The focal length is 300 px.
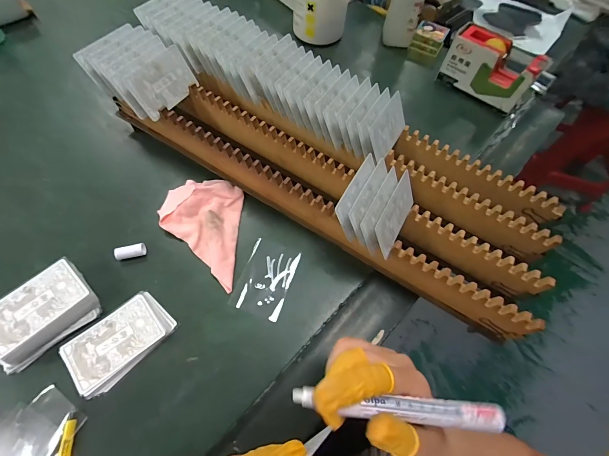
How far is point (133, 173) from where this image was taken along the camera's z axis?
41.9cm

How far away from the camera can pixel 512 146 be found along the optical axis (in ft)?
1.522

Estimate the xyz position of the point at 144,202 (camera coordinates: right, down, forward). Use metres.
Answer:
(-0.209, -0.033, 0.395)

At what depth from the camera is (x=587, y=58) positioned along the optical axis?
905mm

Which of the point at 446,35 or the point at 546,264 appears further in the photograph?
the point at 546,264

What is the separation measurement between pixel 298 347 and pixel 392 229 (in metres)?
0.163

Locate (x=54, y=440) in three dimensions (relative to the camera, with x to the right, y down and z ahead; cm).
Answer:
(-22.1, 18.8, 26.6)

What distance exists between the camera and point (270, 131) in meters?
0.371

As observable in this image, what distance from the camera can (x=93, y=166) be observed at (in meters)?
0.417

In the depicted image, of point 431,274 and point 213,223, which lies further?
point 213,223

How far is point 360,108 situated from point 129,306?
0.342 m

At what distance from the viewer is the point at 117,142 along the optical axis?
1.425ft

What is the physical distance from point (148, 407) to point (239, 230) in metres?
0.202

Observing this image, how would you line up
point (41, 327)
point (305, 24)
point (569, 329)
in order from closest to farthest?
point (41, 327) → point (305, 24) → point (569, 329)

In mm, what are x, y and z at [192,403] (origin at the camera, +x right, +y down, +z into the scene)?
(-109, 171, 292)

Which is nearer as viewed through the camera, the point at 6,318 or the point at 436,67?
the point at 6,318

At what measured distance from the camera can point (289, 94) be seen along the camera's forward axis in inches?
14.10

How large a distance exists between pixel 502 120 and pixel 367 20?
34.4 cm

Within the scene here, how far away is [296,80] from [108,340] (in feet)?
1.163

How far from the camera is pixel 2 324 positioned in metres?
0.283

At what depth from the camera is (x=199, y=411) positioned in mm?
291

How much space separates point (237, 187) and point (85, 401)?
10.63 inches

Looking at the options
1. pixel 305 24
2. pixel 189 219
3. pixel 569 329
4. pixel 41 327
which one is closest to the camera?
pixel 41 327
